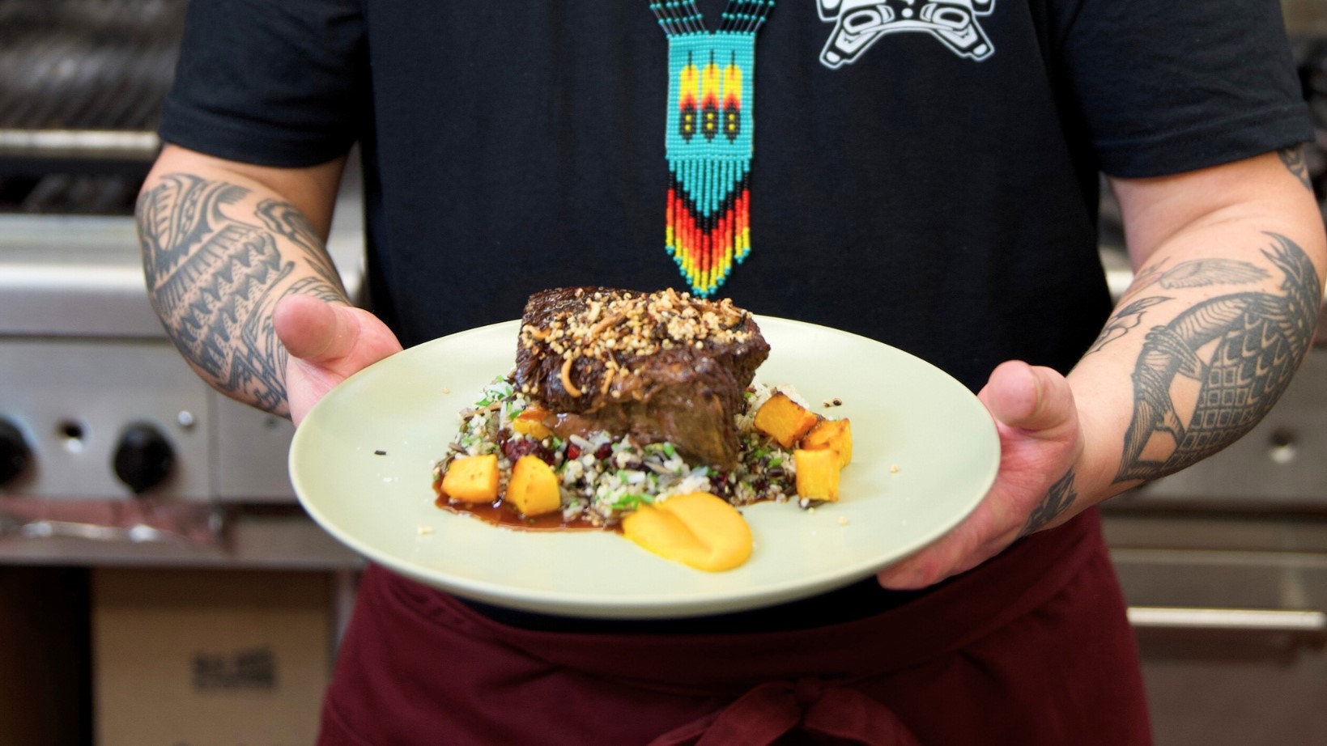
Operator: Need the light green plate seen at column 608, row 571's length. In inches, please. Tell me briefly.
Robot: Roughly 10.3 inches.
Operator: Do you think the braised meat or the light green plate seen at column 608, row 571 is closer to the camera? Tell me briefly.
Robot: Looks like the light green plate.
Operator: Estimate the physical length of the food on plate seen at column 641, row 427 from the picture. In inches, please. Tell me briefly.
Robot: Approximately 6.2 inches.
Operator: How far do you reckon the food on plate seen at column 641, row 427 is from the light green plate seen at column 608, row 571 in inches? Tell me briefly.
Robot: About 4.1 inches, straight-line.
